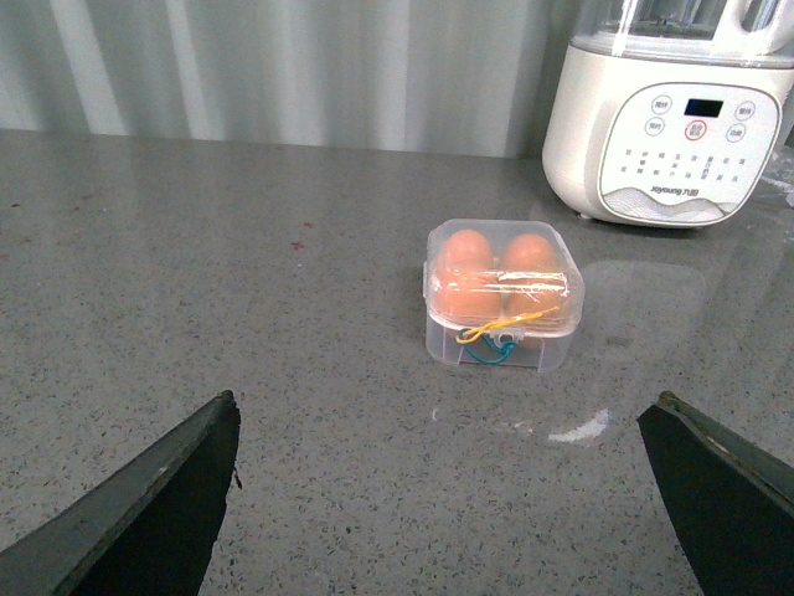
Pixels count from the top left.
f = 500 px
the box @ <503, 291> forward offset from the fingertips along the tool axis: 18.9 cm
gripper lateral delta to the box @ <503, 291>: 5.7 cm to the right
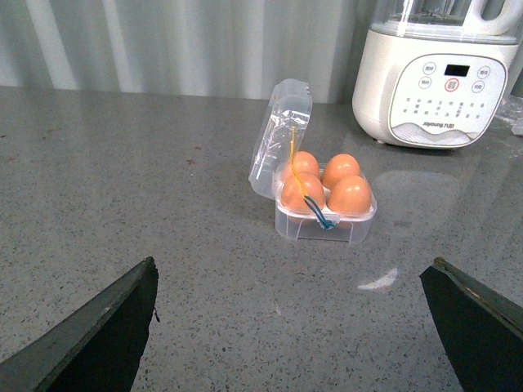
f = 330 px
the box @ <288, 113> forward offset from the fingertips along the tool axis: 20.0 cm
